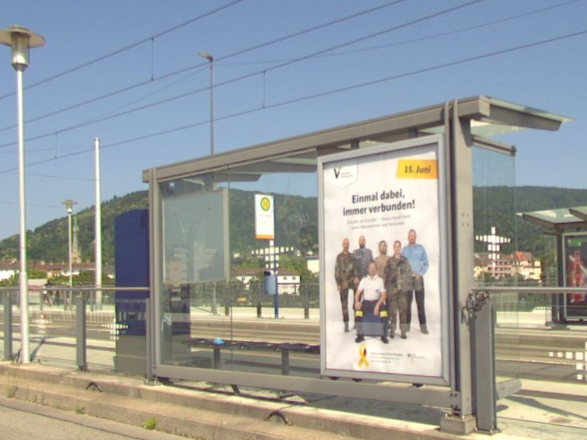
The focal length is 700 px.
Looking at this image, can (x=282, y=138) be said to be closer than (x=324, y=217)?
No

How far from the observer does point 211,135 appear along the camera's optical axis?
34780mm

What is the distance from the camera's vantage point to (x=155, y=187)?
770 centimetres

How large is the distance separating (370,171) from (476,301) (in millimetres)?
1416

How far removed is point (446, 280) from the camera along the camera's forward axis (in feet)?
16.7

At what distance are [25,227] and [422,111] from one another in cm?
654

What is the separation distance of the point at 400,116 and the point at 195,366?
3.86 meters

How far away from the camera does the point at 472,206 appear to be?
5.16 metres

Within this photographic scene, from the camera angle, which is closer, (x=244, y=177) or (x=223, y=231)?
(x=223, y=231)

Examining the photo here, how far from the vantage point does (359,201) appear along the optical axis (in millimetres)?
5762

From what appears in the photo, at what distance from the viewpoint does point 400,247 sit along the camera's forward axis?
17.9 ft

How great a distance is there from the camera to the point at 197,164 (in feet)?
23.6

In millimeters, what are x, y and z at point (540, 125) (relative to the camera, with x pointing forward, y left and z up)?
(5934, -2086, 776)

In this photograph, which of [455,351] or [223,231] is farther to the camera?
[223,231]

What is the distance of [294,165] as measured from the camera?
8022 mm

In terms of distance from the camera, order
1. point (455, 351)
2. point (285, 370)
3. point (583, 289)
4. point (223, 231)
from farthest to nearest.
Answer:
point (285, 370) > point (223, 231) > point (455, 351) > point (583, 289)

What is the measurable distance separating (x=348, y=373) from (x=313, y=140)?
126 inches

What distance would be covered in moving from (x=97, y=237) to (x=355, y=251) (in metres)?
37.2

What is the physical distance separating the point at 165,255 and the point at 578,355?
4495mm

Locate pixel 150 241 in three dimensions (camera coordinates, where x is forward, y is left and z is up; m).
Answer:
(8.19, 1.64, -0.25)

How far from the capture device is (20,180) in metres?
9.78

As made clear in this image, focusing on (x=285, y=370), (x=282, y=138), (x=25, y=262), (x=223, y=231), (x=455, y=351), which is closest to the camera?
(x=455, y=351)

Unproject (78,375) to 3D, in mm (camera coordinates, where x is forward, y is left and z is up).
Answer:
(8750, 2668, -1875)
